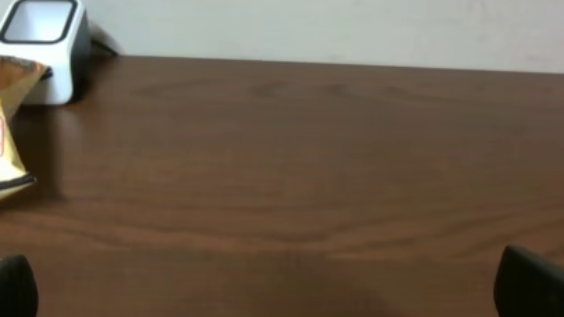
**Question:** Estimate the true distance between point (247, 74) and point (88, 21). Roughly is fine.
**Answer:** My estimate is 22 centimeters.

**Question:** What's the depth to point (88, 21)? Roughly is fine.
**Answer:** It's roughly 57 centimeters from the lens.

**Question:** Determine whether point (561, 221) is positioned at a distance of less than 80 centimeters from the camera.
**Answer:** Yes.

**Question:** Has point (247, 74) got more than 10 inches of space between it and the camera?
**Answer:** Yes.

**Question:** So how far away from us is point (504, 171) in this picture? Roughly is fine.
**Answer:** Approximately 42 centimeters.

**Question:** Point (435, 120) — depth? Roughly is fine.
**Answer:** Its depth is about 50 centimeters.

